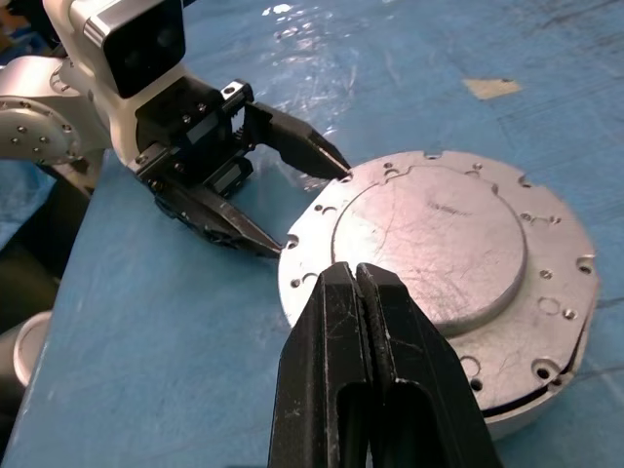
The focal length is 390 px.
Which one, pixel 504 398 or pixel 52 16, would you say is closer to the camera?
pixel 504 398

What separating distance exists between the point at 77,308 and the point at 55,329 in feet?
0.048

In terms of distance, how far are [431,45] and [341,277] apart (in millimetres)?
251

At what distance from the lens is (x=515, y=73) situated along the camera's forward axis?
227 millimetres

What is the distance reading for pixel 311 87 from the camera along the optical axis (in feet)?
0.937

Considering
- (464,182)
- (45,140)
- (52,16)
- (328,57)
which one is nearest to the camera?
(464,182)

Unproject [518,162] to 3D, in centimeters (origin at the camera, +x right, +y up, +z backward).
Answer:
(10.1, 3.5, -18.4)

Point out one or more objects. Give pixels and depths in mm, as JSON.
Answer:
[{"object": "lid", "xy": [439, 253], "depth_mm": 109}]

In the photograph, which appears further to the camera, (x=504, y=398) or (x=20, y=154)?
(x=20, y=154)

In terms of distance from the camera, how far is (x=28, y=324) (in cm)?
31.1

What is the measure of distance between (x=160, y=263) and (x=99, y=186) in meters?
0.111

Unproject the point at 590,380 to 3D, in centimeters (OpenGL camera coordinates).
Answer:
(9.2, -4.8, -12.4)

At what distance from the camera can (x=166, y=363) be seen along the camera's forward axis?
173mm

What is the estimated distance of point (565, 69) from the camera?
21.6cm

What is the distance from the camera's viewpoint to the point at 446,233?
4.42 inches

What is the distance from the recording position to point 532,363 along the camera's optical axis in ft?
0.304

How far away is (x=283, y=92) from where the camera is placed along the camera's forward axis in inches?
11.53

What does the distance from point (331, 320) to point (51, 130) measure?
0.791ft
